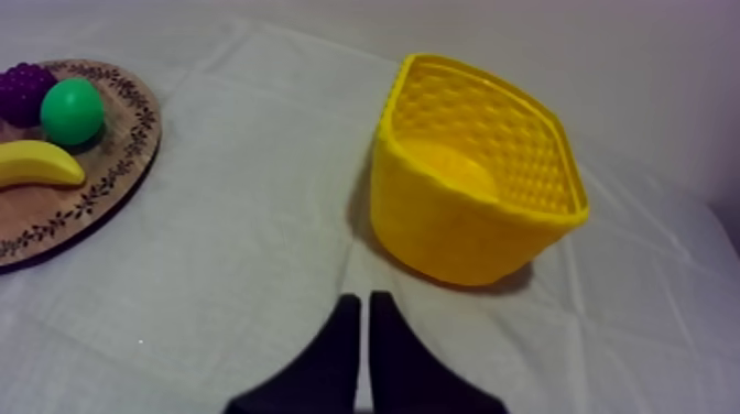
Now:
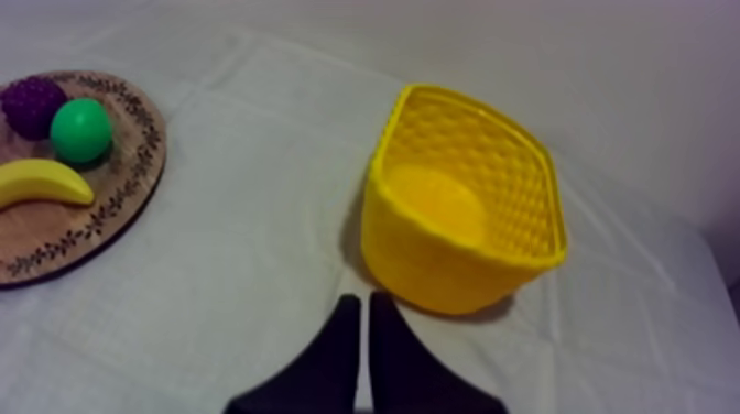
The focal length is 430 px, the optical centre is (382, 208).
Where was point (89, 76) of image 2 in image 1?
[81, 64]
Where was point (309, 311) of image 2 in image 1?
[318, 287]
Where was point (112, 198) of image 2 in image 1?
[104, 178]
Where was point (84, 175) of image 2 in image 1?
[75, 156]
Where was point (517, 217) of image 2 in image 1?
[530, 186]
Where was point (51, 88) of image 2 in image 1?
[41, 73]
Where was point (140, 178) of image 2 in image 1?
[134, 157]
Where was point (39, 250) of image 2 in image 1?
[26, 233]
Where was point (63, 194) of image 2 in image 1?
[52, 175]
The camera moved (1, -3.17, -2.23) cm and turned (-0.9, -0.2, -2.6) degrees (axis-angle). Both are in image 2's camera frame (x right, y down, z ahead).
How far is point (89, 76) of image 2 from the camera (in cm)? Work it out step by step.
Match in image 1: (81, 64)
Lens distortion: too large to triangulate
Depth by eye ≈ 41.6 cm
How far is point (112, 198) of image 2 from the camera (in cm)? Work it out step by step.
Match in image 1: (104, 178)
Lens distortion: too large to triangulate
Depth by eye ≈ 32.8 cm
